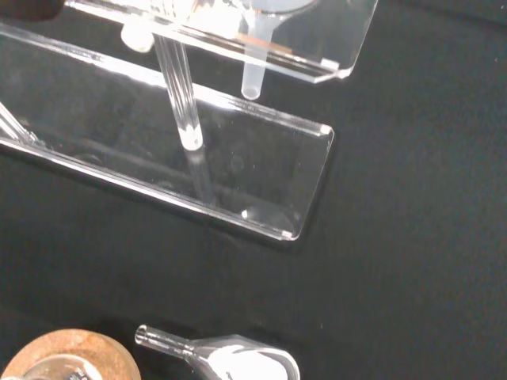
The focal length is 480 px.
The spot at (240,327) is 0.000 m above the table.
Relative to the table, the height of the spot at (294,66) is 0.180 m.
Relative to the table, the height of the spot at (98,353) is 0.029 m.
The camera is 0.329 m above the table.
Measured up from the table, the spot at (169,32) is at 0.177 m.
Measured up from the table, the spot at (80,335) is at 0.026 m.
